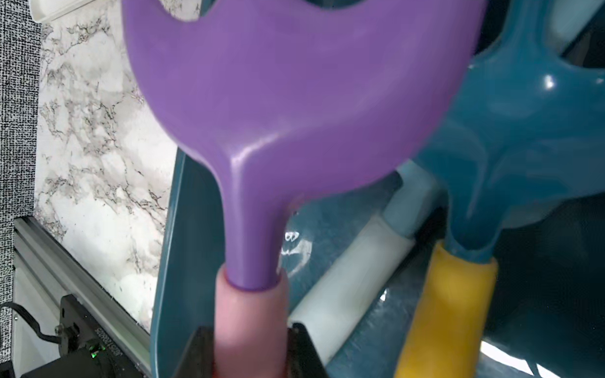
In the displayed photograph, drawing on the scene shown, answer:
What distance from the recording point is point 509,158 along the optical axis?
0.337 ft

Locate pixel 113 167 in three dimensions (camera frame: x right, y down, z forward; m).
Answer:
(-0.180, -0.019, 0.286)

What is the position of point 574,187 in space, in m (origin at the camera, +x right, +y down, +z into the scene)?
(0.073, -0.001, 0.105)

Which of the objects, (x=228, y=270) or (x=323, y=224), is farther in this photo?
(x=323, y=224)

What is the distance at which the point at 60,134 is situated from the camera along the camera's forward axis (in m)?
0.347

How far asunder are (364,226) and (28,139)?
548mm

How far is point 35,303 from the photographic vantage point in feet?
1.328

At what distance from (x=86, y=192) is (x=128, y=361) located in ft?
0.526

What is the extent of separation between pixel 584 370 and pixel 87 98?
1.274 ft

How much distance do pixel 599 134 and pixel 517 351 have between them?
0.073m

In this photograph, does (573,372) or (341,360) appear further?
(341,360)

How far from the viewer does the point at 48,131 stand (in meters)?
0.367

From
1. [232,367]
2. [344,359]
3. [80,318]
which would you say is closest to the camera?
[232,367]

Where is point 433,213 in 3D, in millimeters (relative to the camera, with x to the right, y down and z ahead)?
(49, 8, 140)

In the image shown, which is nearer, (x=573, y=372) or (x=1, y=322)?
(x=573, y=372)

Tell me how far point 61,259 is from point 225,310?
392mm

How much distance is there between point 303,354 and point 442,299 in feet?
0.155

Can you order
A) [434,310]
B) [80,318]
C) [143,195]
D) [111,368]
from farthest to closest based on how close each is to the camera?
[80,318] > [111,368] > [143,195] > [434,310]

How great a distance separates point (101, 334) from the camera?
0.299 m

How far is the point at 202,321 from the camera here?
15.8 cm

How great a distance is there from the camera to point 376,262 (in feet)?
0.460

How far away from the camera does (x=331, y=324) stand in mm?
145

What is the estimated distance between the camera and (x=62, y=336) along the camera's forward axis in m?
0.325
